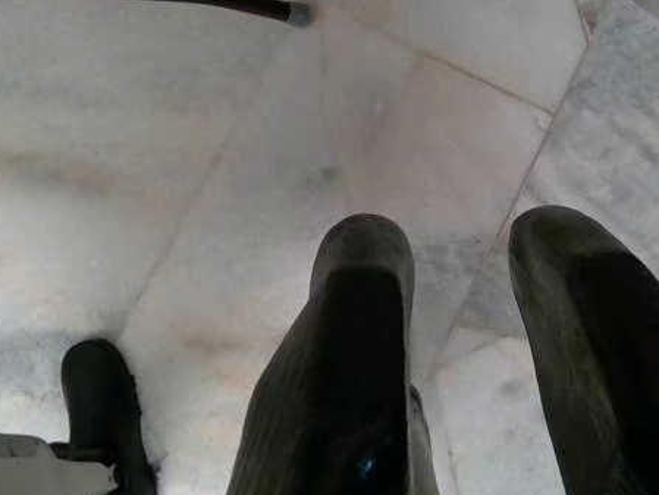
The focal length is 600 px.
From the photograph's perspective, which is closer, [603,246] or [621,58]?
[603,246]

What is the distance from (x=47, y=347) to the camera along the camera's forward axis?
0.678 meters

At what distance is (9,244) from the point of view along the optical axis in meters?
0.681

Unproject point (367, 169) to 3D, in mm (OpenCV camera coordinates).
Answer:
(42, -85, 643)

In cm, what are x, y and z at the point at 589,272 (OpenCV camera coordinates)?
(3.3, 0.3, 7.2)

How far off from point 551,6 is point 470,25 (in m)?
0.093

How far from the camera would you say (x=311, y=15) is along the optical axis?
645 mm

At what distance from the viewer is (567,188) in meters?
0.629

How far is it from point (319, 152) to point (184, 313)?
22.9 centimetres

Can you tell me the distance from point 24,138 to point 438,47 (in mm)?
472

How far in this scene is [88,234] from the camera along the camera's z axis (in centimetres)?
67.1

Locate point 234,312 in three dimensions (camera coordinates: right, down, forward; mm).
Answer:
(-102, 69, 657)

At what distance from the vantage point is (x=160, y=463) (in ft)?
2.181

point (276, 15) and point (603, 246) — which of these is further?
point (276, 15)

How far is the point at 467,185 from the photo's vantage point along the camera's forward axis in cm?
63.6

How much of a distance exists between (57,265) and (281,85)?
314mm

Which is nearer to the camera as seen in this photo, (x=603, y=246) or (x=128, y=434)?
(x=603, y=246)

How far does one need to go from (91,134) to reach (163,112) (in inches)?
3.30

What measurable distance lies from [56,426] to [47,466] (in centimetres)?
21.7

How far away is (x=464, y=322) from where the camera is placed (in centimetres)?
63.7

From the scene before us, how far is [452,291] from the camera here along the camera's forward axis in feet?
2.097
